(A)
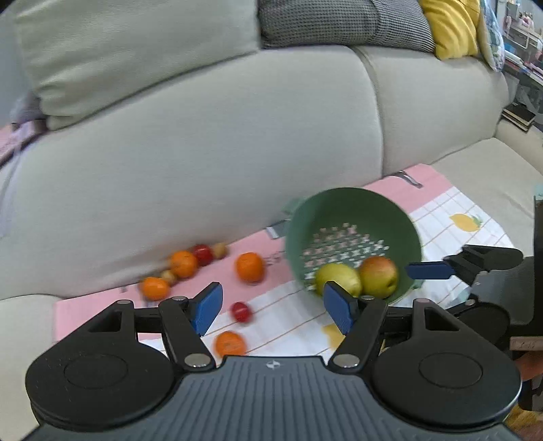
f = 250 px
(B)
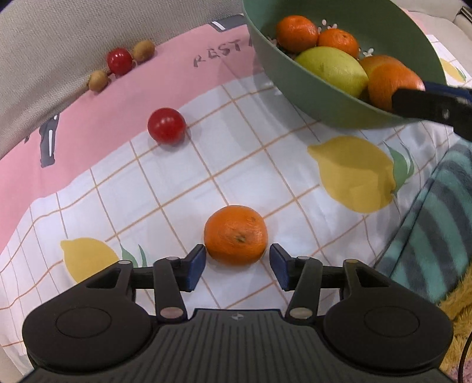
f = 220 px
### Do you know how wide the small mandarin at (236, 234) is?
4.2 cm.

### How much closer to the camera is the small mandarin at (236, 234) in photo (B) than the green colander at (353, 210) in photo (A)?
27.6 cm.

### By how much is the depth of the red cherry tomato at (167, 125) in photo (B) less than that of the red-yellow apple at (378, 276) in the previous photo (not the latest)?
14.5 cm.

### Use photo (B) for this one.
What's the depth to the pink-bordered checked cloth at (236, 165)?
17.3 cm.

